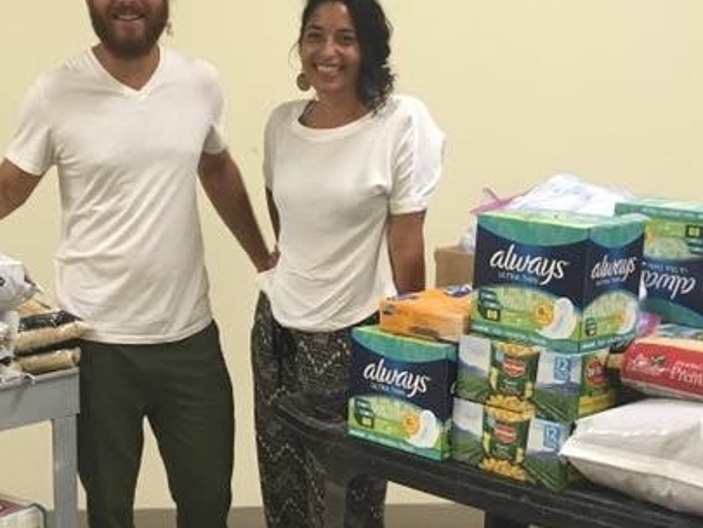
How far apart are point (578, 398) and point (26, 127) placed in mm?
1411

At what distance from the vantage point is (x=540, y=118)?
400 centimetres

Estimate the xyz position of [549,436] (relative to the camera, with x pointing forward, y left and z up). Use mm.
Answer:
(1998, -300, -267)

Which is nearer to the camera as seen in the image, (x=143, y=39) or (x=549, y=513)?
(x=549, y=513)

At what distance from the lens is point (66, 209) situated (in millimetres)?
2834

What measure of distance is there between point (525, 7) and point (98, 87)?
1.62m

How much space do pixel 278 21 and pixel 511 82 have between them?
0.72 m

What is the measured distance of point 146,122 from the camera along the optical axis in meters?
2.77

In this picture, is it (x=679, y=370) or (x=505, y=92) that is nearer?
(x=679, y=370)

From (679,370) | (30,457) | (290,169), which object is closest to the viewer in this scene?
(679,370)

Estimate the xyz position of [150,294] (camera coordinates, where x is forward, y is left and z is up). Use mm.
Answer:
(2779, 443, -65)

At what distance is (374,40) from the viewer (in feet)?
8.76

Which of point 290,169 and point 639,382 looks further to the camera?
point 290,169

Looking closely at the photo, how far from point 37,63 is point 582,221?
215cm

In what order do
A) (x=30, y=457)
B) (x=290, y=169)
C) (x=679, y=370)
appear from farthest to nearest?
(x=30, y=457)
(x=290, y=169)
(x=679, y=370)

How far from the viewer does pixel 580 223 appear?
78.5 inches

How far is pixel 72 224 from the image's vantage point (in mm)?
2811

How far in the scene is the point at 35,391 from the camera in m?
2.56

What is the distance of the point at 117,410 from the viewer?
2.82 metres

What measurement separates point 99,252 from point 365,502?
793 mm

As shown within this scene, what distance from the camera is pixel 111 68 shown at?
9.19ft

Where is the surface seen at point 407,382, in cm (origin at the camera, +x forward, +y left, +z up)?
(215, -9, -20)

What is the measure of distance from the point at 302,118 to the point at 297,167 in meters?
0.14
